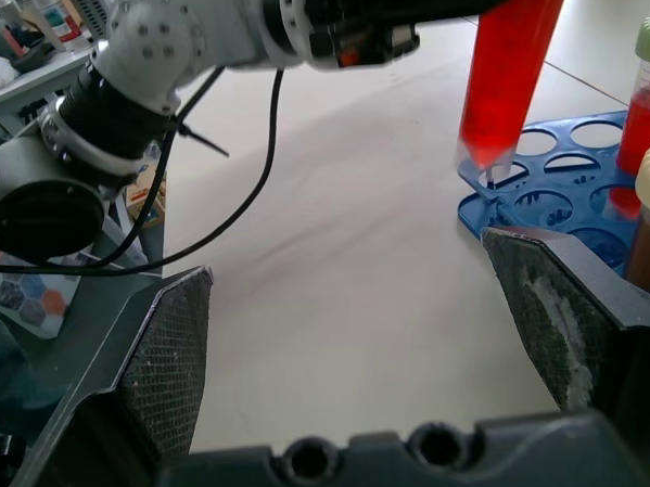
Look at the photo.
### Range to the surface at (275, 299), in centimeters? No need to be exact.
30 centimeters.

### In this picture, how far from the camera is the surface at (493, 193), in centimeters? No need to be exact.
26 centimeters.

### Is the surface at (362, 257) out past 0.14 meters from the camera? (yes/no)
Yes.

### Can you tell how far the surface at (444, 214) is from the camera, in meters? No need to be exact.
0.33 meters.

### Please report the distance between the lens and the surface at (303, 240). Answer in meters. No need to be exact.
0.34 meters.

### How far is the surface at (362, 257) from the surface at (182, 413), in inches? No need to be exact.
10 inches.

